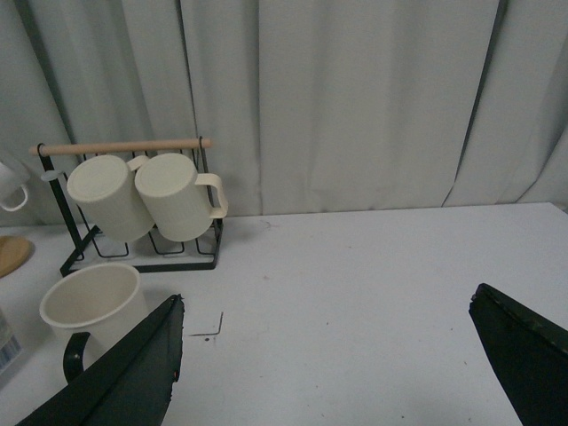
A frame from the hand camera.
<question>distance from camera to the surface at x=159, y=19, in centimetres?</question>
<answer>About 44.0 centimetres.</answer>
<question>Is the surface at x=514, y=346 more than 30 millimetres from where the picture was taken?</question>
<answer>Yes.</answer>
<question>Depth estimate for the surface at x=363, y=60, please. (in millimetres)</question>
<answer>About 485 millimetres.</answer>
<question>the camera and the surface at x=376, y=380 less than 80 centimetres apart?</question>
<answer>Yes.</answer>
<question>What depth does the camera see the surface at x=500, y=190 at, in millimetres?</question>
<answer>About 636 millimetres.</answer>
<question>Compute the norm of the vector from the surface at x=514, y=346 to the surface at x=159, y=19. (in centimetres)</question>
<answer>About 50.1 centimetres.</answer>
